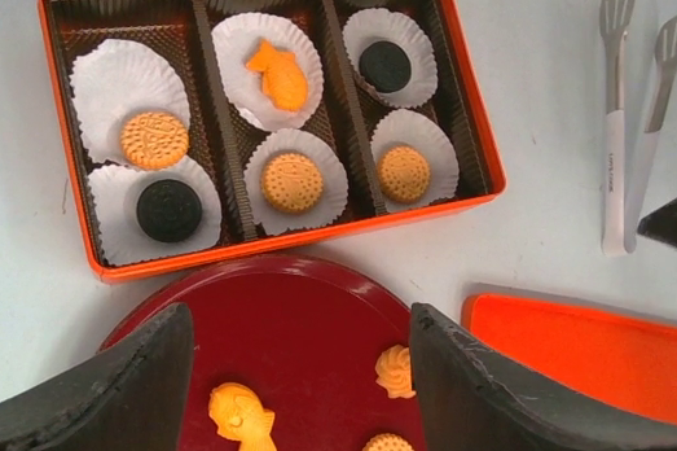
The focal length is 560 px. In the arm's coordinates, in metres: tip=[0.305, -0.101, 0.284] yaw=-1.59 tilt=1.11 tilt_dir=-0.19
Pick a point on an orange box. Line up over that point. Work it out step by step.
Orange box: at (298, 233)
Going straight down, the gripper lands at: (184, 344)
Gap right in the picture ~ 0.069 m
Gap up in the picture ~ 0.074 m
Picture right, in the arm's axes = (cos(yaw), sin(yaw)) = (cos(-1.59), sin(-1.59)) = (-0.019, -1.000)
Picture up, in the arm's axes = (-sin(yaw), cos(yaw)) = (1.000, -0.019)
Move = gap right * picture right + gap up * picture up = 0.069 * (-0.019, -1.000) + 0.074 * (1.000, -0.019) = (0.073, -0.070) m
Goal = tip + move = (0.305, -0.101) + (0.073, -0.070) = (0.378, -0.171) m
Length of the move = sqrt(0.073**2 + (-0.070)**2) = 0.101 m
Already lined up (within 0.02 m)? 0.101 >= 0.02, so no
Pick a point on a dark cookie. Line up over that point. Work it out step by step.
Dark cookie: at (170, 210)
Going straight down, the gripper lands at: (184, 344)
Gap right in the picture ~ -0.015 m
Gap up in the picture ~ 0.096 m
Picture right, in the arm's axes = (cos(yaw), sin(yaw)) = (cos(-1.59), sin(-1.59)) = (-0.019, -1.000)
Picture up, in the arm's axes = (-sin(yaw), cos(yaw)) = (1.000, -0.019)
Move = gap right * picture right + gap up * picture up = -0.015 * (-0.019, -1.000) + 0.096 * (1.000, -0.019) = (0.096, 0.013) m
Goal = tip + move = (0.305, -0.101) + (0.096, 0.013) = (0.401, -0.088) m
Length of the move = sqrt(0.096**2 + 0.013**2) = 0.097 m
Already lined up (within 0.02 m)? 0.097 >= 0.02, so no
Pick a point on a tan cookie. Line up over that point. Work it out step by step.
Tan cookie: at (154, 139)
Going straight down, the gripper lands at: (184, 344)
Gap right in the picture ~ -0.029 m
Gap up in the picture ~ 0.145 m
Picture right, in the arm's axes = (cos(yaw), sin(yaw)) = (cos(-1.59), sin(-1.59)) = (-0.019, -1.000)
Picture up, in the arm's axes = (-sin(yaw), cos(yaw)) = (1.000, -0.019)
Move = gap right * picture right + gap up * picture up = -0.029 * (-0.019, -1.000) + 0.145 * (1.000, -0.019) = (0.146, 0.026) m
Goal = tip + move = (0.305, -0.101) + (0.146, 0.026) = (0.451, -0.075) m
Length of the move = sqrt(0.146**2 + 0.026**2) = 0.148 m
Already lined up (within 0.02 m)? 0.148 >= 0.02, so no
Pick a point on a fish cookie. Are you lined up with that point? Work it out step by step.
Fish cookie: at (278, 74)
Going straight down, the gripper lands at: (184, 344)
Gap right in the picture ~ 0.063 m
Gap up in the picture ~ 0.211 m
Picture right, in the arm's axes = (cos(yaw), sin(yaw)) = (cos(-1.59), sin(-1.59)) = (-0.019, -1.000)
Picture up, in the arm's axes = (-sin(yaw), cos(yaw)) = (1.000, -0.019)
Move = gap right * picture right + gap up * picture up = 0.063 * (-0.019, -1.000) + 0.211 * (1.000, -0.019) = (0.210, -0.067) m
Goal = tip + move = (0.305, -0.101) + (0.210, -0.067) = (0.515, -0.168) m
Length of the move = sqrt(0.210**2 + (-0.067)**2) = 0.220 m
Lined up (within 0.02 m)? 0.220 >= 0.02, so no
